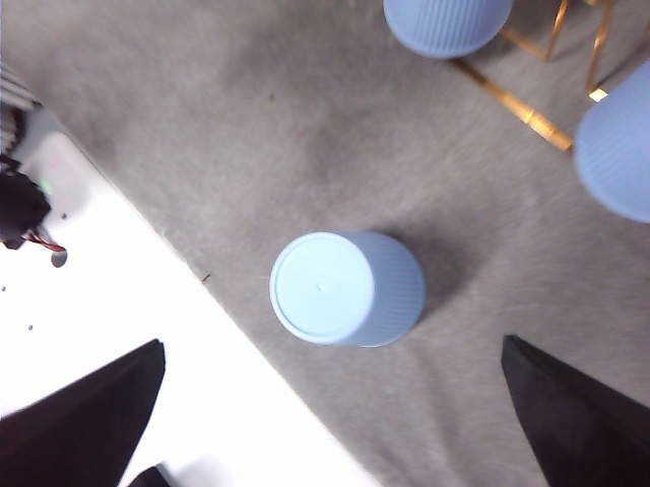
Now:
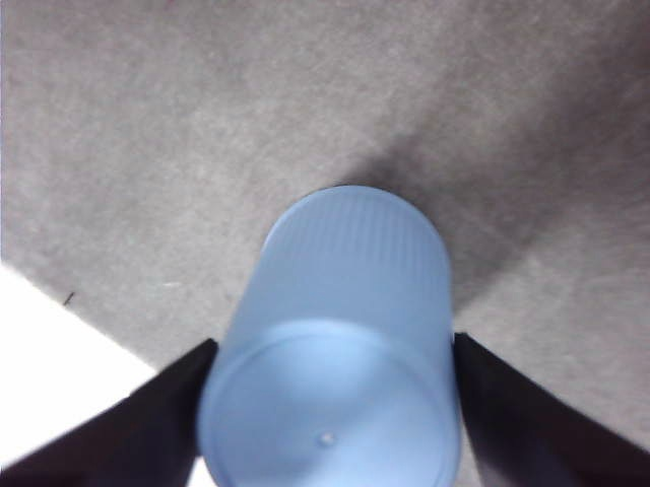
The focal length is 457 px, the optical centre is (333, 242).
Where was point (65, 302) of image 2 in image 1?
[203, 280]
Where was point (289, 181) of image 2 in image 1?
[340, 226]
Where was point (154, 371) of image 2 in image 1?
[241, 331]
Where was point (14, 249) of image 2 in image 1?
[186, 246]
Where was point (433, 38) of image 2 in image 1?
[425, 163]
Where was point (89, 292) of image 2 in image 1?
[218, 275]
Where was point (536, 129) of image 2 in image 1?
[476, 214]
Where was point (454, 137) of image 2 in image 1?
[432, 213]
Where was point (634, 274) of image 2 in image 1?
[532, 306]
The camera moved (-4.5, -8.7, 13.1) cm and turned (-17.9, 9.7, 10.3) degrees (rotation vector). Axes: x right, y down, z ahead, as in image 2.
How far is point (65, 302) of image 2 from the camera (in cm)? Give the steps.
Match in image 1: (203, 280)
Lens distortion: small
With the camera's turn undone = (203, 280) rotated by (17.9, -9.7, -10.3) degrees = (108, 166)
Parallax in y = 166 - 302 = -136 px
Pixels from centre = 166 - 242 = -76 px
Depth = (focal length × move down - pixels from centre × move ahead) / parallax = (457 × (-8.7) - (-76) × 13.1) / (-136) = (-3975.9 - (-995.6)) / (-136) = -2980.3 / (-136) = 21.9 cm
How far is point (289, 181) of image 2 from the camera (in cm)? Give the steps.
Match in image 1: (340, 226)
Lens distortion: small
With the camera's turn undone = (340, 226) rotated by (17.9, -9.7, -10.3) degrees = (243, 82)
Parallax in y = 82 - 181 = -99 px
Pixels from centre = 82 - 242 = -160 px
Depth = (focal length × move down - pixels from centre × move ahead) / parallax = (457 × (-8.7) - (-160) × 13.1) / (-99) = (-3975.9 - (-2096)) / (-99) = -1879.9 / (-99) = 19.0 cm
